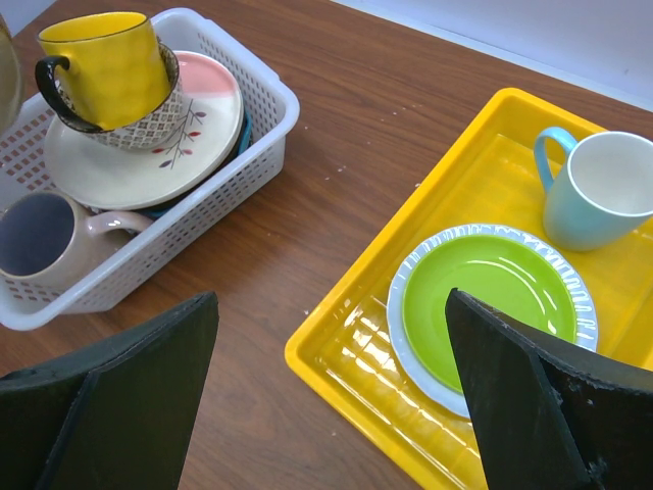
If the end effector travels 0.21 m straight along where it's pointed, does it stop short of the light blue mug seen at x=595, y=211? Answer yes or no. No.
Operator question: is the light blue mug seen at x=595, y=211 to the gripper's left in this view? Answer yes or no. No.
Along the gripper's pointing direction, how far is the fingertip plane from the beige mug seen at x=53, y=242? 156 mm or so.
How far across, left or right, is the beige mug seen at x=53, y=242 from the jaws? Roughly 256 mm left.
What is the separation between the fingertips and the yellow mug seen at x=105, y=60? The fingertips are 290 mm from the yellow mug seen at x=105, y=60.
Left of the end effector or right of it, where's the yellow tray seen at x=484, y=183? The answer is right.
